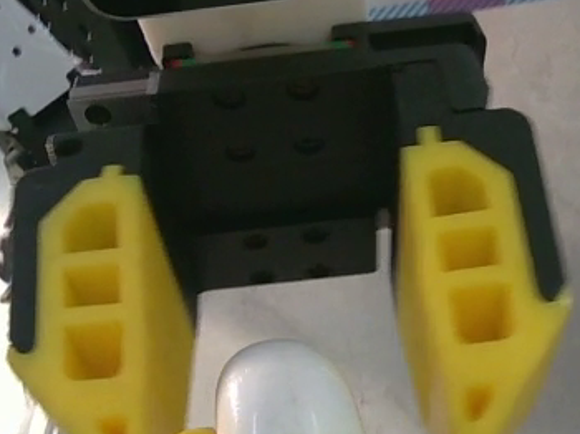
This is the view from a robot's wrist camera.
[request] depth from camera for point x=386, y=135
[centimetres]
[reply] Roughly 14cm.
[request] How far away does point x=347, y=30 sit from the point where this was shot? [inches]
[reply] Roughly 6in.
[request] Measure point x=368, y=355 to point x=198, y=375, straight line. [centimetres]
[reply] Roughly 12cm.
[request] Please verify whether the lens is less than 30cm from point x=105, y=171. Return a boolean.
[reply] True
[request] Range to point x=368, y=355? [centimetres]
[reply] Roughly 43cm.
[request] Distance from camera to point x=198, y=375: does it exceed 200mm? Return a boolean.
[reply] True
